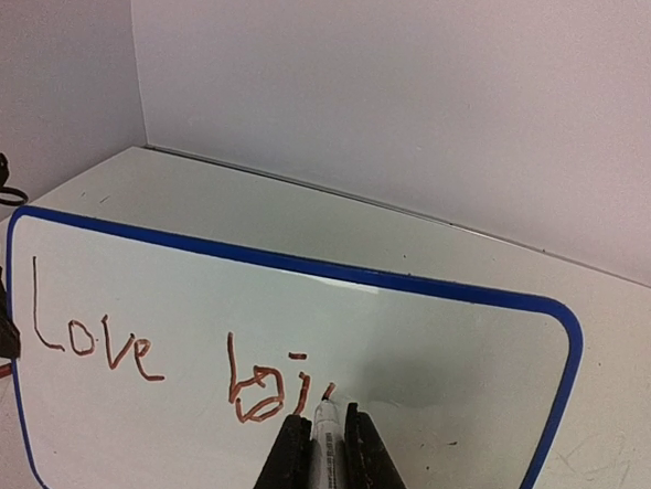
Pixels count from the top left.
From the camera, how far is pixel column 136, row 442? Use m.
Pixel column 136, row 442 sits about 0.16 m away.
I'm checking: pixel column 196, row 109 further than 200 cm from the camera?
No
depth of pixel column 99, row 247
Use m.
Approximately 0.16 m.
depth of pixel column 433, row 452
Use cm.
Around 13 cm.
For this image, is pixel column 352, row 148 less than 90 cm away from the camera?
Yes
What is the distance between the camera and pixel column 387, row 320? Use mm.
Maybe 130 mm.
